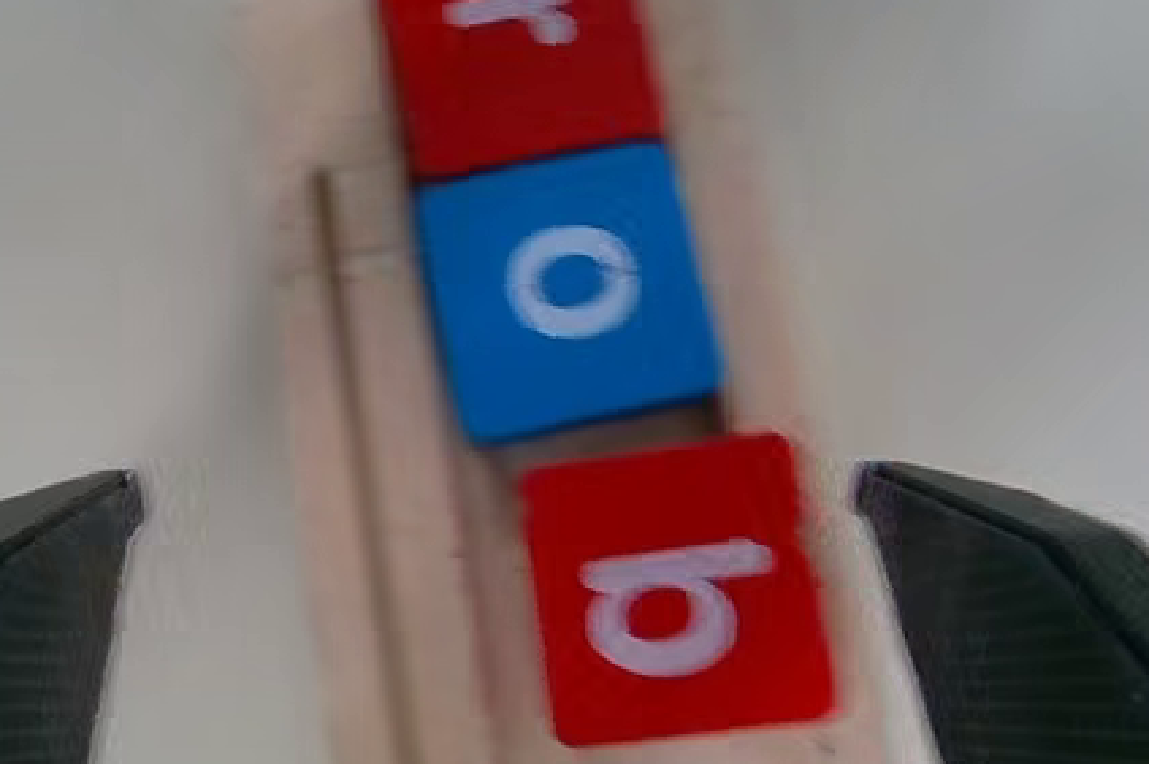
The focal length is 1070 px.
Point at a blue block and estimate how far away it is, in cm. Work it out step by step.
Location: (562, 266)
Edges: (434, 320), (693, 262)
Size in pixels = √((693 - 434)² + (320 - 262)²) = 265 px
Physical size ≈ 3.3 cm
Distance = focal length · physical size / size in pixels = 1070 · 3.3 / 265 = 13.3 cm
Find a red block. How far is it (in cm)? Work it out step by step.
Location: (676, 589)
Edges: (657, 452), (698, 731)
Size in pixels = √((698 - 657)² + (731 - 452)²) = 282 px
Physical size ≈ 2.9 cm
Distance = focal length · physical size / size in pixels = 1070 · 2.9 / 282 = 11.0 cm
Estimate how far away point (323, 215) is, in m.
0.149
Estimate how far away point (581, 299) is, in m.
0.134
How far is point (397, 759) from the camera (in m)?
0.132
